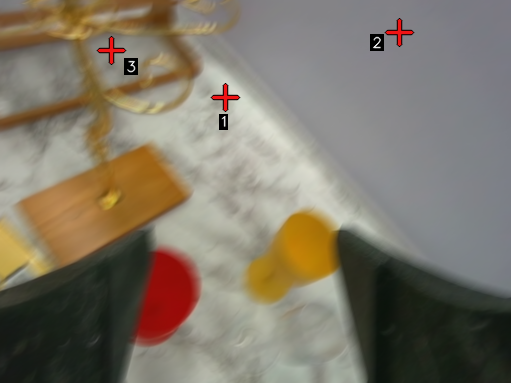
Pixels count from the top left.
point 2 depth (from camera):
49 cm
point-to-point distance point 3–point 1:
25 cm
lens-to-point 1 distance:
70 cm
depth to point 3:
66 cm
